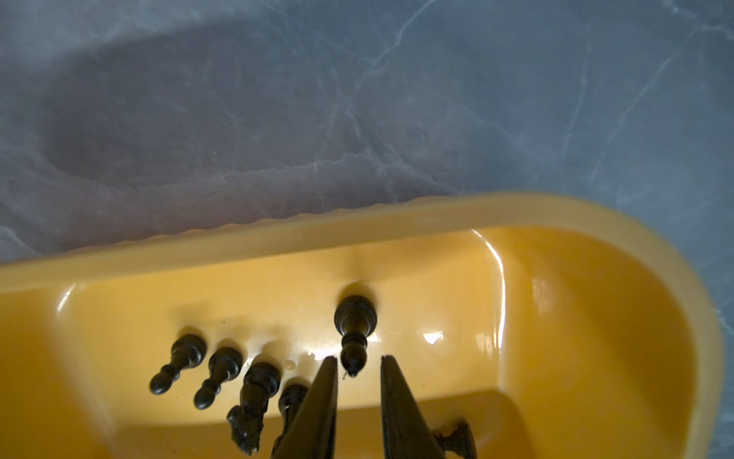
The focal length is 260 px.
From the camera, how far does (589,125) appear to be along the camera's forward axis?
10.5 cm

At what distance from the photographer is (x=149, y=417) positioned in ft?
0.475

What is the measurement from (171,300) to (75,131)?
3.16 inches

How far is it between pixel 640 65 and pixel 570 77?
26 millimetres

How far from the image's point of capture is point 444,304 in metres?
0.125

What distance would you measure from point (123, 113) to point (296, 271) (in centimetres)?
9.5

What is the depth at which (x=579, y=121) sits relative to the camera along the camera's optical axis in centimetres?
10.5

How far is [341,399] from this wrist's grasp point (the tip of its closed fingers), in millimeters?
61

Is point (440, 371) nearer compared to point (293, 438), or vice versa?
point (293, 438)

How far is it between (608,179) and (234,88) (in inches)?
6.34

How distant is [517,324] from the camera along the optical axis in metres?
0.118

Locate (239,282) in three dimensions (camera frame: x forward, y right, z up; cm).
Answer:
(12.4, -5.7, -2.7)

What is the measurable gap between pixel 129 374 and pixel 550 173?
0.750 ft

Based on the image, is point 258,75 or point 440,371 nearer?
point 258,75

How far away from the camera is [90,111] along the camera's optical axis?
0.108m

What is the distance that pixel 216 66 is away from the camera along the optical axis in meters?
0.102

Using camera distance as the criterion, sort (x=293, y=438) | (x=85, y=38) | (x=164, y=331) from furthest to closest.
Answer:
(x=164, y=331), (x=85, y=38), (x=293, y=438)

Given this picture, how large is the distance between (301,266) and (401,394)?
6.7 cm

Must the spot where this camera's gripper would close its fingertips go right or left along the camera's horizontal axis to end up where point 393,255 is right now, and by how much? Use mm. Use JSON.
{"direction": "right", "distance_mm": 18}

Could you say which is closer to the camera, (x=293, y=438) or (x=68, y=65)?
(x=293, y=438)

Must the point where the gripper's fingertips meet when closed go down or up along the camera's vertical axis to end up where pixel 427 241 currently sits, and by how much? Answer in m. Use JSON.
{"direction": "up", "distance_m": 0.042}

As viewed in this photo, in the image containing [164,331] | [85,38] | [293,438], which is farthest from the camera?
[164,331]

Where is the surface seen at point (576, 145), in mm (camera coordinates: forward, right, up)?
(107, 91, 30)

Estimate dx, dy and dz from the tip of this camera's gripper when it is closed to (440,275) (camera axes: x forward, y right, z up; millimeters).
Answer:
(27, 40, 27)

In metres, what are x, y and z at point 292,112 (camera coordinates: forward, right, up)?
(0.106, -0.027, 0.042)

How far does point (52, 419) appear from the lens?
122mm

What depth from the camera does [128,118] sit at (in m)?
0.108
